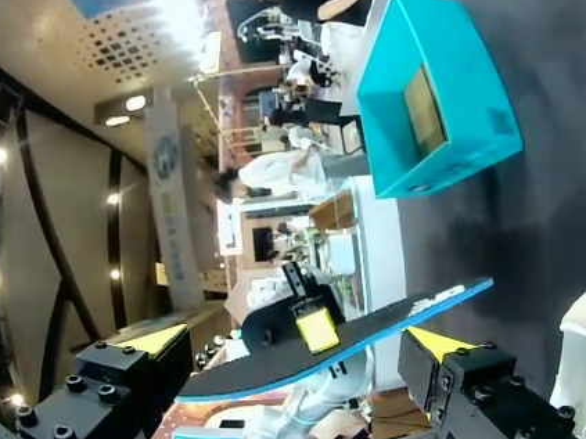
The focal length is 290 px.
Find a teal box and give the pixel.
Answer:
(435, 108)

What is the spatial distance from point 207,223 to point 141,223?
1.623 m

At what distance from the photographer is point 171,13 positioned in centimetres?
412.7

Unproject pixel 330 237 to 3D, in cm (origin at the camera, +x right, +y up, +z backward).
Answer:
(18.8, -9.0, -145.8)

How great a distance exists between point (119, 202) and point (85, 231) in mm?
1276

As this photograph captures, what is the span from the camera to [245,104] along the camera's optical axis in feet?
20.727

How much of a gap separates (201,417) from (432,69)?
190.30 inches

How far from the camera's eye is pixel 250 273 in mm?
6418

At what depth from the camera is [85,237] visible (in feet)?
15.425

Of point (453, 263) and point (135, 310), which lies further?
point (135, 310)

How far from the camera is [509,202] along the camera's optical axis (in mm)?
371

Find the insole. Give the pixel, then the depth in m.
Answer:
[338,349], 0.184 m

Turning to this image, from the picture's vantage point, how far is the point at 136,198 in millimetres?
6264

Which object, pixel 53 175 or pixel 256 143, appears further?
pixel 256 143

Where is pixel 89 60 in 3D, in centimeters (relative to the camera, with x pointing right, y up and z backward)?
(-431.8, 340.6, -437.1)

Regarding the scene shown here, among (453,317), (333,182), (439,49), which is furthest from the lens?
(333,182)

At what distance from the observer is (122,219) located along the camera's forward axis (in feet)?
19.114

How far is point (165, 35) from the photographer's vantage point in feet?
15.011

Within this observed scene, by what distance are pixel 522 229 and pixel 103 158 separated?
7.162m
